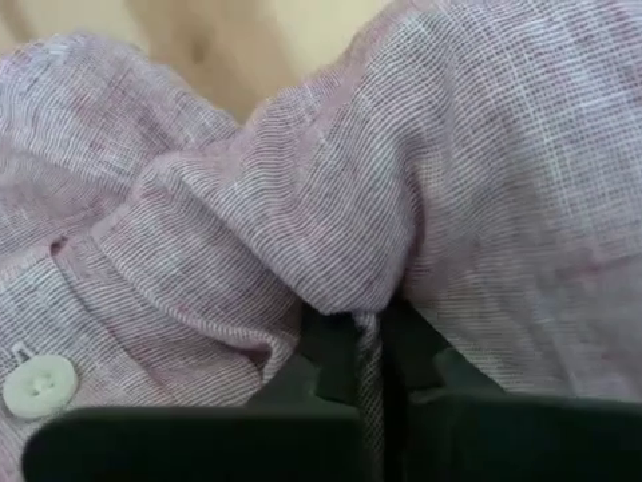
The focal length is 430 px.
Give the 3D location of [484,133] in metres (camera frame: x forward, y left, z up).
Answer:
(0.082, -0.031, 0.020)

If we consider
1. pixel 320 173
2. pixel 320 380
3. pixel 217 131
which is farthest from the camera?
pixel 217 131

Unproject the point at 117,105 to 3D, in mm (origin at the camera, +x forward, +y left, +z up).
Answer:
(110, 53, 35)

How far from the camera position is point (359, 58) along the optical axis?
8.7 centimetres

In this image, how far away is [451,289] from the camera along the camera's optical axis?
0.313 feet

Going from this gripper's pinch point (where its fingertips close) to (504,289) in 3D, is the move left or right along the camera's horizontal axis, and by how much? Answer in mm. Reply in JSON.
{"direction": "right", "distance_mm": 32}

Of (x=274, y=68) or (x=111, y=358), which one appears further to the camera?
(x=274, y=68)

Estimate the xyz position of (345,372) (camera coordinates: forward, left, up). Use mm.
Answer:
(68, -4, -21)

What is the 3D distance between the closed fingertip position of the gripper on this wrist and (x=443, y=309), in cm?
2.5

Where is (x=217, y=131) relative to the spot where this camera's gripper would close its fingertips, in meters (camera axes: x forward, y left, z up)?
(0.000, 0.033, 0.047)

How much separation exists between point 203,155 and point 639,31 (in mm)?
88

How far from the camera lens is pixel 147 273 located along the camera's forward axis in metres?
0.093

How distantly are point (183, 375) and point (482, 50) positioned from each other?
0.090 metres

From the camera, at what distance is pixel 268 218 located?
0.087 m

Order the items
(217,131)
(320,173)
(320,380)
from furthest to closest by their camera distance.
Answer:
(217,131) → (320,173) → (320,380)

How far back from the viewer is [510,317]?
0.092 m

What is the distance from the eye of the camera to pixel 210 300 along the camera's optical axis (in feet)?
0.307

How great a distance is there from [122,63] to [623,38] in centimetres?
11.1

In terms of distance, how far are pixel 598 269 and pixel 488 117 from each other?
37 millimetres

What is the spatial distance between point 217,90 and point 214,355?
70 millimetres

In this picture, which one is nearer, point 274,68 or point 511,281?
point 511,281

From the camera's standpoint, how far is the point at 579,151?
8.1 cm

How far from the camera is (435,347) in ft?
0.250

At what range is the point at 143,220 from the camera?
0.095 m

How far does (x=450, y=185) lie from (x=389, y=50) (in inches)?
1.11
